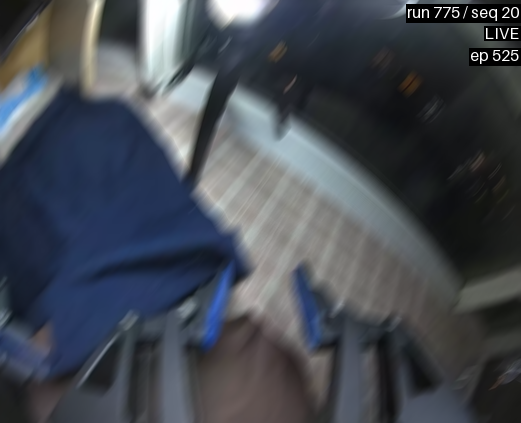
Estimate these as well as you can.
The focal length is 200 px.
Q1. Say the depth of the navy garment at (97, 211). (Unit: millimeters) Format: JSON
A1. {"result_mm": 192}

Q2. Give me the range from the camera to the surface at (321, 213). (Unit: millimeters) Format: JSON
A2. {"result_mm": 280}

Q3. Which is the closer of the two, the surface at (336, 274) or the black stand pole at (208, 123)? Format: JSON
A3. {"result": "black stand pole at (208, 123)"}

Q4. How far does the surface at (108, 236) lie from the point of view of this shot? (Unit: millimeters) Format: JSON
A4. {"result_mm": 186}

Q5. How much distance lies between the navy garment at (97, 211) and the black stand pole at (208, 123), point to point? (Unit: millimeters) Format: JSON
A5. {"result_mm": 177}

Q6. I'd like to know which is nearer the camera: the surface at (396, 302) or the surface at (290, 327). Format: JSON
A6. {"result": "surface at (290, 327)"}

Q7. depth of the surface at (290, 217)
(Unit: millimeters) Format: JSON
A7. {"result_mm": 265}

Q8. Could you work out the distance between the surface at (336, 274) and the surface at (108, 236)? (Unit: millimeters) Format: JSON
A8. {"result_mm": 295}

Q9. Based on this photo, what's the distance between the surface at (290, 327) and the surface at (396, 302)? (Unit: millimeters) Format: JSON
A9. {"result_mm": 198}

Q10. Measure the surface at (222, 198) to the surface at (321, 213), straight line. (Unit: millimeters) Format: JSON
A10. {"result_mm": 139}

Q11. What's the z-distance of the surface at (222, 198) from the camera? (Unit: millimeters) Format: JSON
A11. {"result_mm": 250}

